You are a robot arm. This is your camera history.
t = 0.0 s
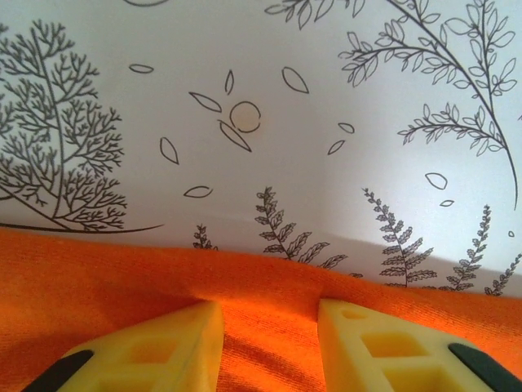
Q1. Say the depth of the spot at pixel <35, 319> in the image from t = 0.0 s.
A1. 78 mm.

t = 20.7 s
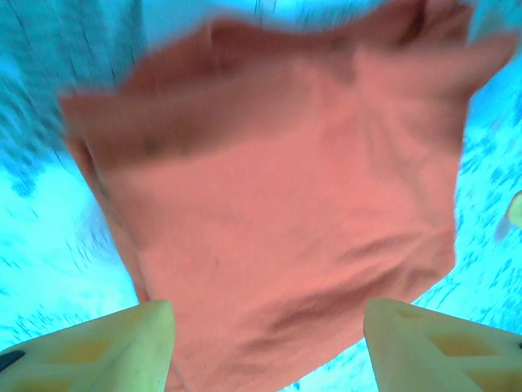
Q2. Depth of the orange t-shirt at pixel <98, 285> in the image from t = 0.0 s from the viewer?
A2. 79 mm.

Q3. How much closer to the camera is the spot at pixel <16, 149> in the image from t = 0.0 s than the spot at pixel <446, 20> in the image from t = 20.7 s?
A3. 131 mm.

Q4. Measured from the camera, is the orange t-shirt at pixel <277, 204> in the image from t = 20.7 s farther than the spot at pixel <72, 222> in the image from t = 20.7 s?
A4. Yes.

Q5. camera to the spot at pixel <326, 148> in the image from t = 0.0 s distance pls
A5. 82 mm.

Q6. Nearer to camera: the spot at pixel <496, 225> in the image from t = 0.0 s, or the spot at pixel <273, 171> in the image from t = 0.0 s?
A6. The spot at pixel <273, 171> in the image from t = 0.0 s.

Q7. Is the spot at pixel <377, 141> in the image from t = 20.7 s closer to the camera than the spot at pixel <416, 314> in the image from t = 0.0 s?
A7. No.

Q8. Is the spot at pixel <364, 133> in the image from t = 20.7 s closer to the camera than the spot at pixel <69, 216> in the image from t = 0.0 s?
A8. No.

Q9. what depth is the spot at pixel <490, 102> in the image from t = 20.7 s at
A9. 272 mm.

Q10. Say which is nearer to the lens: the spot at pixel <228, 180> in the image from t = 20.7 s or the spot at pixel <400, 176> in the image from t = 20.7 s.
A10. The spot at pixel <228, 180> in the image from t = 20.7 s.

